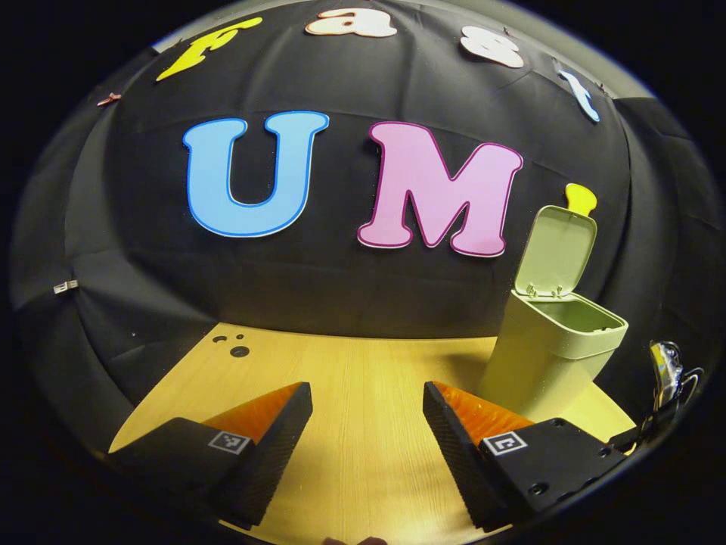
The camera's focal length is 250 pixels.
[request] farther from camera: the spot at (x=284, y=274) than the spot at (x=562, y=257)?
[reply] yes
[request] farther from camera: the spot at (x=563, y=271) than the spot at (x=209, y=373)?
[reply] no
[request] farther from camera: the spot at (x=252, y=428) than the spot at (x=195, y=166)?
[reply] no
[request] Camera-to-spot at (x=445, y=122) range? Roughly is fine. Tell me briefly.
[reply] I'd say 40 centimeters.
[request] What is the distance between the spot at (x=195, y=166) and the spot at (x=563, y=271), measured point to point? Roughly is fine. Tell me briefly.
[reply] My estimate is 82 centimeters.
